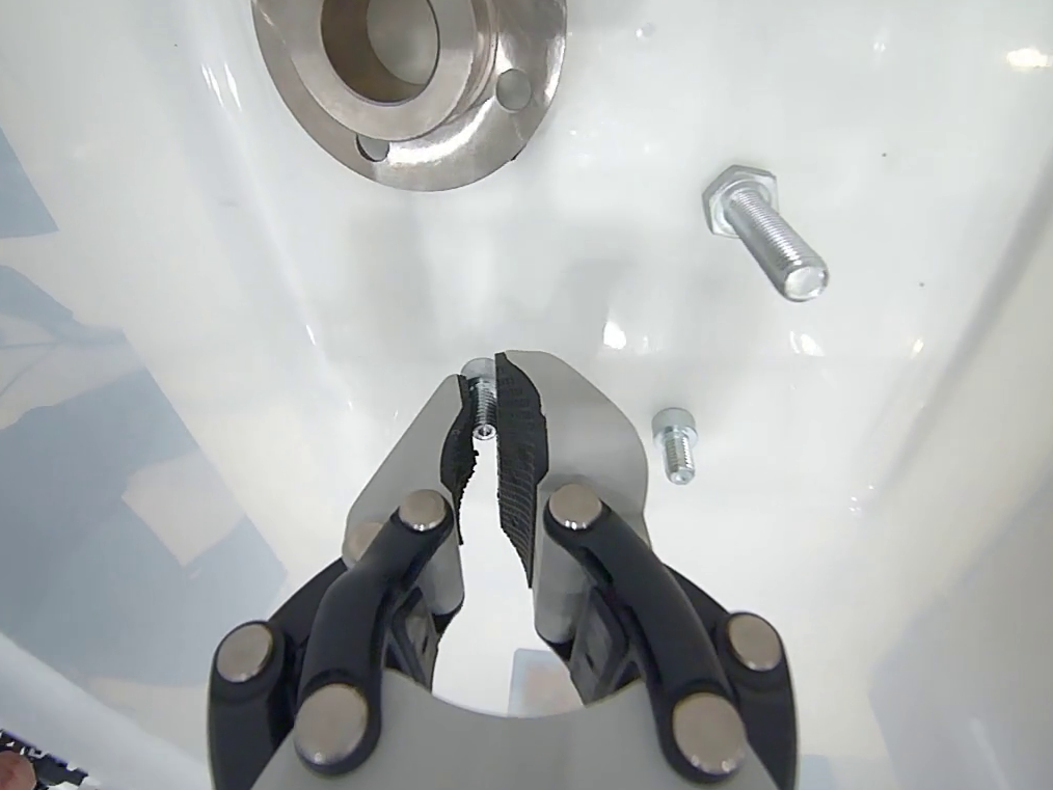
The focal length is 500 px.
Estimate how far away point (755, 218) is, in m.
0.090
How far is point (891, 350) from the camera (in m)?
0.125
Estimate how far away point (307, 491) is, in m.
0.189
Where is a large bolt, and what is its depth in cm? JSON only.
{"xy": [743, 194], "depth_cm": 9.9}
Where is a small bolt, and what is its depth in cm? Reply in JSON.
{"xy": [673, 427], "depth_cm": 14.6}
